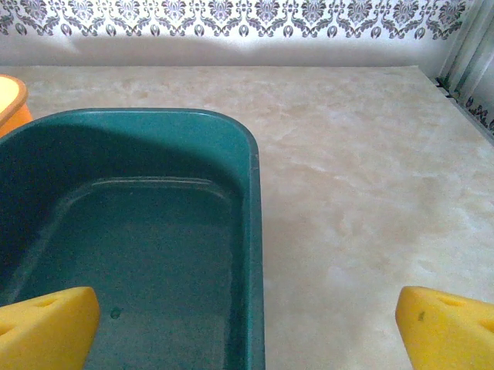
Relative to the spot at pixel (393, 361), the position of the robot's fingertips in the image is higher.
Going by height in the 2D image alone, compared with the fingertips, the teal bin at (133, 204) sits higher.
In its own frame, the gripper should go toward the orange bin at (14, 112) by 6.7 in to the left and 1.1 in up.
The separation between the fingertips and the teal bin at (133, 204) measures 6.6 in.
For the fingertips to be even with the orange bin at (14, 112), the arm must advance 6.0 in.
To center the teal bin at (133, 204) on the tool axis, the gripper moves 3.5 in to the left and 1.6 in down.
